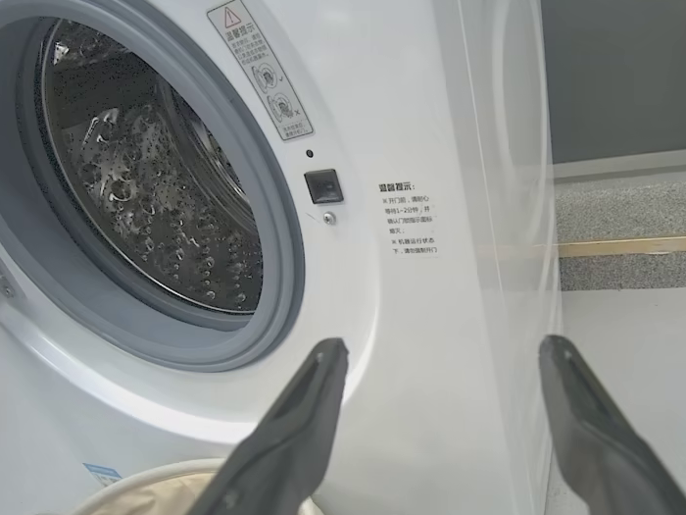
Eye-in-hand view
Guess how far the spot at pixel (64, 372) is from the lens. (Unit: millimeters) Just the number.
595
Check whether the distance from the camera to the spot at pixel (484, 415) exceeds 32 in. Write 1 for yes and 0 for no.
0
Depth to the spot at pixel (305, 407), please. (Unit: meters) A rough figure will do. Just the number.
0.09
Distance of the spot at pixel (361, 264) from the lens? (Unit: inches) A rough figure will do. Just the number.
14
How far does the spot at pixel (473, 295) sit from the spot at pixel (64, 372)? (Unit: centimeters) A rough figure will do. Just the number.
49
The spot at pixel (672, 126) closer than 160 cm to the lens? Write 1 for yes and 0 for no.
1
